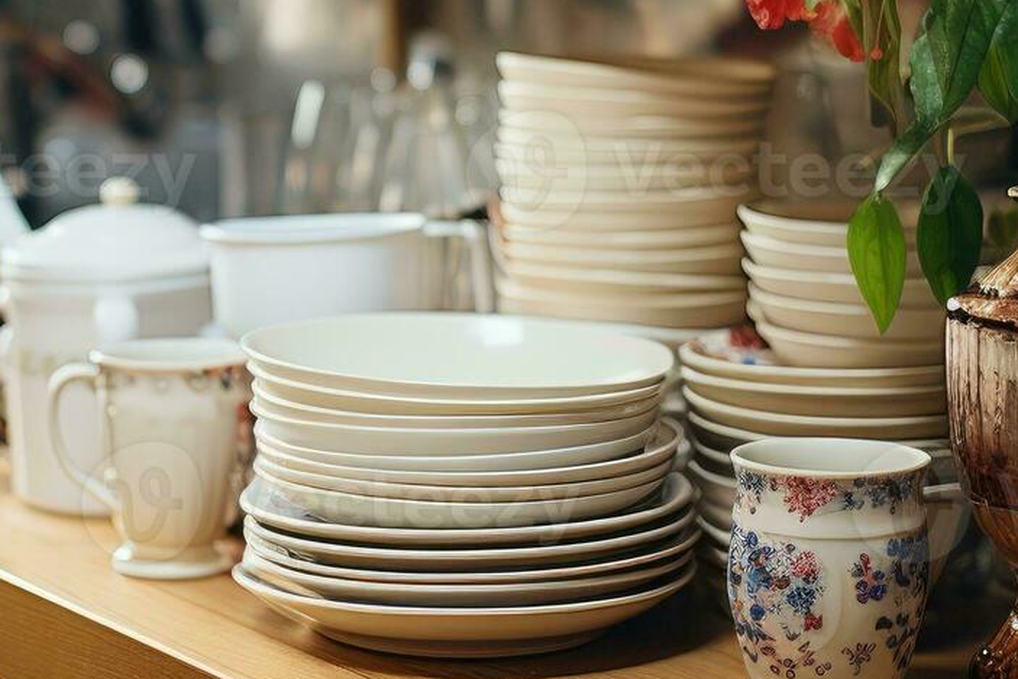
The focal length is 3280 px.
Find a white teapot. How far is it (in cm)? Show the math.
Position in the image: (77, 313)
Edges: (29, 500), (115, 181)
Apparent size = √((115 - 29)² + (500 - 181)²) = 330 px
Physical size ≈ 17.1 cm
Distance = focal length · physical size / apparent size = 3280 · 17.1 / 330 = 170.0 cm
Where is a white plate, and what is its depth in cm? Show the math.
Position in the image: (459, 623)
Edges: (233, 576), (676, 594)
Apparent size = √((676 - 233)² + (594 - 576)²) = 443 px
Physical size ≈ 19.0 cm
Distance = focal length · physical size / apparent size = 3280 · 19.0 / 443 = 140.7 cm
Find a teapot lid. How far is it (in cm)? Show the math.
Position in the image: (109, 242)
Edges: (5, 255), (202, 238)
Apparent size = √((202 - 5)² + (255 - 238)²) = 198 px
Physical size ≈ 10.5 cm
Distance = focal length · physical size / apparent size = 3280 · 10.5 / 198 = 173.9 cm
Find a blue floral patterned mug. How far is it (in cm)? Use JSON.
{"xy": [830, 574], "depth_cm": 133.6}
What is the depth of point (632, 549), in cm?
144.0
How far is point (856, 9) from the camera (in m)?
1.379
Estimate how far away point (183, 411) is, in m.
1.541
